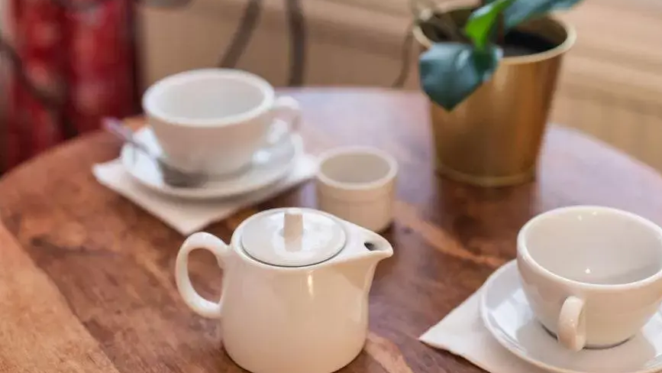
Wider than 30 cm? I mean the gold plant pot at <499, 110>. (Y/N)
N
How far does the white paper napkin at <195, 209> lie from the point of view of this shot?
Approximately 115.7 cm.
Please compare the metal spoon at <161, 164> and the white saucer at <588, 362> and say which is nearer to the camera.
The white saucer is the nearer one.
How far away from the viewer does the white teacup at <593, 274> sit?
That's 103.5 cm.
